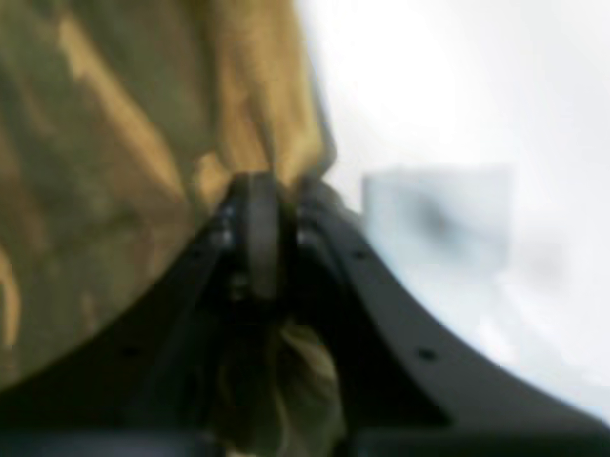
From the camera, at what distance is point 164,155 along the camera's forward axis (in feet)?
0.376

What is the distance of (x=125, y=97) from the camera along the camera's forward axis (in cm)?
11.1

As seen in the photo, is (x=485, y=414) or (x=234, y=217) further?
(x=234, y=217)

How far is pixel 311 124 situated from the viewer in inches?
4.07

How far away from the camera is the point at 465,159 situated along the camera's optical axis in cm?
10.4

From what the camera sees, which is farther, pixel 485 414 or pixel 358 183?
pixel 358 183

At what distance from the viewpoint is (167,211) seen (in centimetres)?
12.1

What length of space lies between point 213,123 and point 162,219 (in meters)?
0.040

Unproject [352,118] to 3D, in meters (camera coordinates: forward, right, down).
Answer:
(0.107, 0.014, -0.033)

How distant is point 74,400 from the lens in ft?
0.141

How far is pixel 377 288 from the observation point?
0.236 feet

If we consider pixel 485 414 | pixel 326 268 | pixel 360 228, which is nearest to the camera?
pixel 485 414

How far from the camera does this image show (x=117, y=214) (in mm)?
127

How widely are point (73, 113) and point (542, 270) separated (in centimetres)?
16.2

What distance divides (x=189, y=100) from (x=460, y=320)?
112 millimetres

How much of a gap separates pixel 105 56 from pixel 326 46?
7.1 centimetres

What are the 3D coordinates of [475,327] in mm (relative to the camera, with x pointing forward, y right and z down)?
(116, 54, 32)

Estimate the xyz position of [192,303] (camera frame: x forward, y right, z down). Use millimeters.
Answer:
(66, -22, 15)

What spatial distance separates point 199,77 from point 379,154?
60 mm

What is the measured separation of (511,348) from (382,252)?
0.051 meters

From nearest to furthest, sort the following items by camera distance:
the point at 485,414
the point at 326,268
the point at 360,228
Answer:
the point at 485,414, the point at 326,268, the point at 360,228

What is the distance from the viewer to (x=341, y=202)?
113mm
